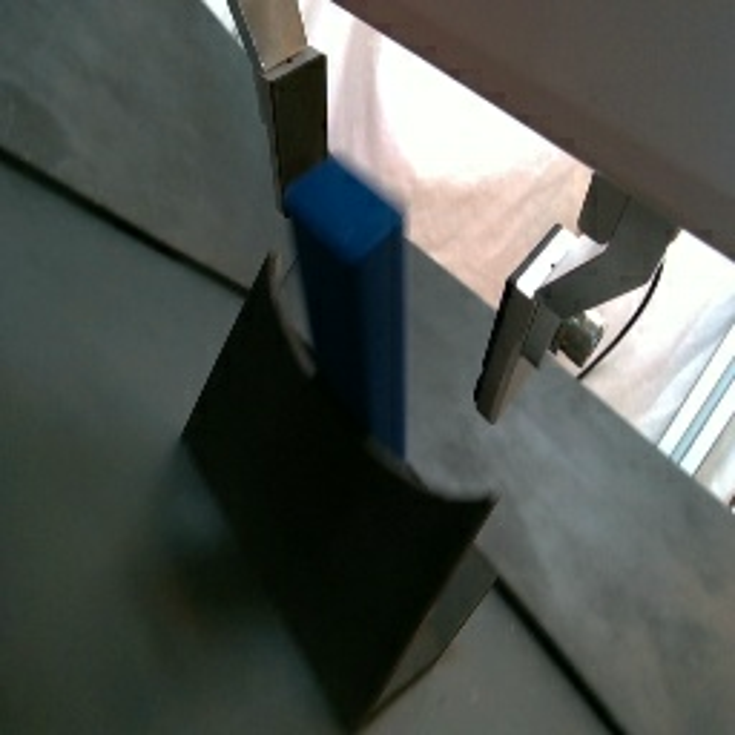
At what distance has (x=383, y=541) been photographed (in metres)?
0.148

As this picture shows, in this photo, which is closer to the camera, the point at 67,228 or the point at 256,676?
the point at 256,676

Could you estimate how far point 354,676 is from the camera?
14.6 cm

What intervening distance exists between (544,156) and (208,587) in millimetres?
594

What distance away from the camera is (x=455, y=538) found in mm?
136

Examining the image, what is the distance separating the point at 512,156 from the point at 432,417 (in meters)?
0.350

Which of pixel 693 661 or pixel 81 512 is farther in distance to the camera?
pixel 693 661

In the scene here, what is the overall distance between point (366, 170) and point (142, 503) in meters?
0.647

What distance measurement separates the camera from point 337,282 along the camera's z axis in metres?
0.123

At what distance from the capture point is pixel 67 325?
0.674 ft

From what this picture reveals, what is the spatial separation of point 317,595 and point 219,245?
338mm

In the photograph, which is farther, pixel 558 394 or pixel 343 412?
pixel 558 394

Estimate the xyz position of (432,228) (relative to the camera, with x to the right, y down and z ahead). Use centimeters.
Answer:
(10.7, -15.6, 65.5)

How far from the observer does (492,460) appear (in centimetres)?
39.5

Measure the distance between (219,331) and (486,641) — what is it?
244 millimetres

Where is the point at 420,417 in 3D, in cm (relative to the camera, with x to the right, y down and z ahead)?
(5.7, 3.3, 41.7)

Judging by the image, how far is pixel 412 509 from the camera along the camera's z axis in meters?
0.144

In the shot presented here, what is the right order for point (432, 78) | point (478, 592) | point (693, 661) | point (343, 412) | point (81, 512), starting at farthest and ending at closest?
1. point (432, 78)
2. point (693, 661)
3. point (478, 592)
4. point (343, 412)
5. point (81, 512)

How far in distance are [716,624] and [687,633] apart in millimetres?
25

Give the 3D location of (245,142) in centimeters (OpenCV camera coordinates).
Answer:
(-12.0, -18.2, 47.6)

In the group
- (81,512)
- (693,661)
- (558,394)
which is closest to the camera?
(81,512)

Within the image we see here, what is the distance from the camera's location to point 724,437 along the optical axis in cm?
44.8

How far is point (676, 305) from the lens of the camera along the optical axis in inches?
20.09
